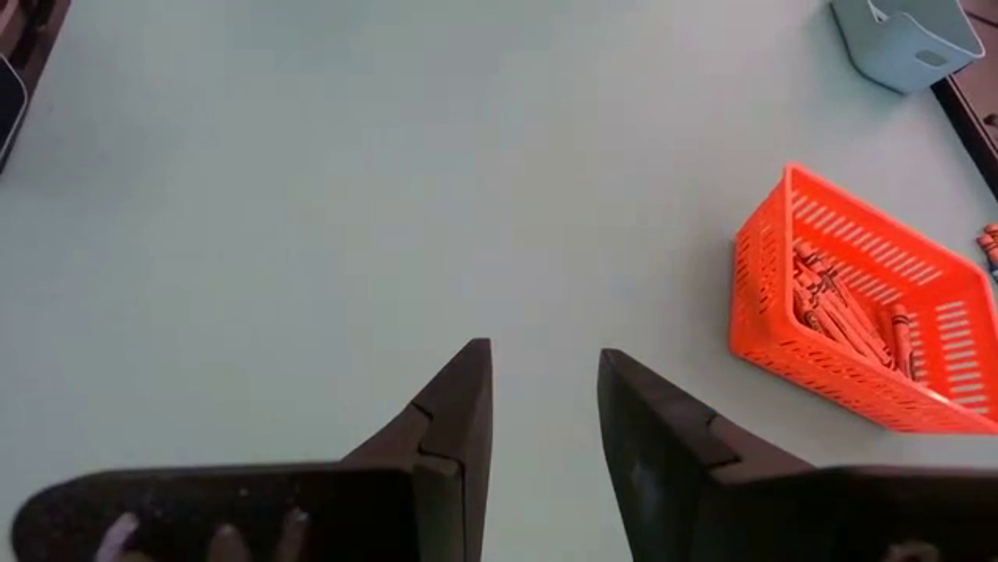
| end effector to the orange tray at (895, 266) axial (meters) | 0.20 |
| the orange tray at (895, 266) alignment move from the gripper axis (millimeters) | 235 to the right, 44 down |
